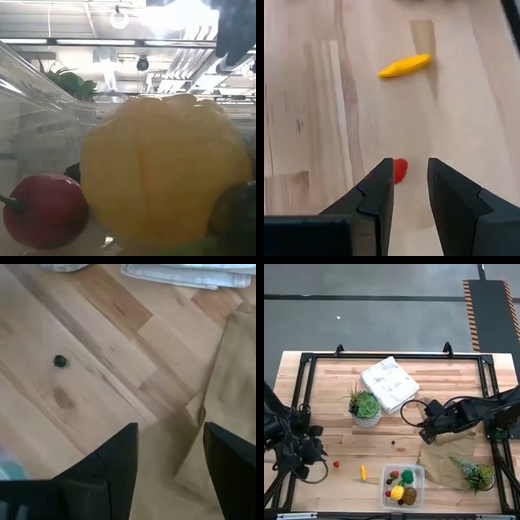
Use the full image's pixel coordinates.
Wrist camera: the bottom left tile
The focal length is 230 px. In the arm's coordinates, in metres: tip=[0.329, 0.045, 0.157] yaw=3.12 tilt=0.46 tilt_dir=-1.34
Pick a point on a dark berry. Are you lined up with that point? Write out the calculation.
Dark berry: pixel (60, 361)
Where the gripper would land: (178, 419)
Gap right in the image ≈ -0.143 m
Gap up in the image ≈ 0.069 m
Image right, in the arm's axes = (cos(yaw), sin(yaw)) = (cos(3.12), sin(3.12)) = (-1.000, 0.022)
Image up, in the arm's axes = (-sin(yaw), cos(yaw)) = (-0.022, -1.000)
Move = gap right × image right + gap up × image up = -0.143 × (-1.000, 0.022) + 0.069 × (-0.022, -1.000) = (0.141, -0.072) m
New position = tip + move = (0.329, 0.045) + (0.141, -0.072) = (0.470, -0.027) m
Distance to move = √(0.141² + (-0.072)²) = 0.158 m
Lined up (within 0.02 m)? 0.158 ≥ 0.02, so no
